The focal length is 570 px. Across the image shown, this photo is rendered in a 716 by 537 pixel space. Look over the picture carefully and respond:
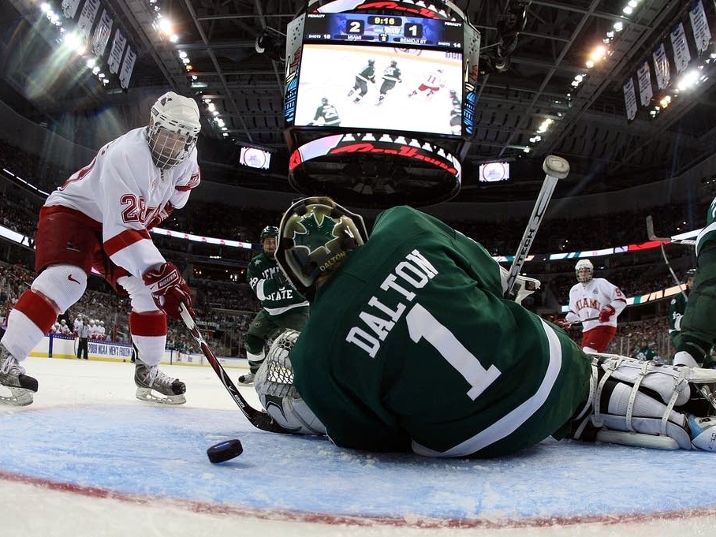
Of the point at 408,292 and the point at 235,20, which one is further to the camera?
the point at 235,20

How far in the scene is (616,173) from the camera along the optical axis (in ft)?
78.9

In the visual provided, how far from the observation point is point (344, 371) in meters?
1.27

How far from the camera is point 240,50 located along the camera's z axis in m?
16.5

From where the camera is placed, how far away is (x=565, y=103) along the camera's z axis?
17821mm

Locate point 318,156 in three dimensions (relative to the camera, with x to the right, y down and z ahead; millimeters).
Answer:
(-777, -2181, 11072)

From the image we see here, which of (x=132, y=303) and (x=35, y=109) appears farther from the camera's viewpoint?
(x=35, y=109)

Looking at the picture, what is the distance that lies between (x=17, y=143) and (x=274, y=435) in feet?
70.1

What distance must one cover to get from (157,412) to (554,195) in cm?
2531

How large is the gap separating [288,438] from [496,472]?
2.40 ft

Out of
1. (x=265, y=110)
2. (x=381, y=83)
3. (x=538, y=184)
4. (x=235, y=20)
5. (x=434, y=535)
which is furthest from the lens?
(x=538, y=184)

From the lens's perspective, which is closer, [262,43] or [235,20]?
[262,43]

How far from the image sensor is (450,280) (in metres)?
1.26

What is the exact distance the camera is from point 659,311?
67.6 ft

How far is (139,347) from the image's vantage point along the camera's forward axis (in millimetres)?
2913

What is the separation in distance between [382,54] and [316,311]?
10.1 meters

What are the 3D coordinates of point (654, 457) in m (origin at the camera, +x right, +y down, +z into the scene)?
(0.78, 0.50, 1.50)

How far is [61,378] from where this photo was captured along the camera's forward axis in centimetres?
427

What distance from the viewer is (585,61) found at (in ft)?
51.6

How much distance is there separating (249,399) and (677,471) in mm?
2847

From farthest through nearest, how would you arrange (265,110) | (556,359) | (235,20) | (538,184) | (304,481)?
(538,184)
(265,110)
(235,20)
(556,359)
(304,481)

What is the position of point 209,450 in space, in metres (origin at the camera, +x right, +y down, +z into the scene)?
(-0.32, 0.39, 1.23)

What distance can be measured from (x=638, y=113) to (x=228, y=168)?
16.2 metres
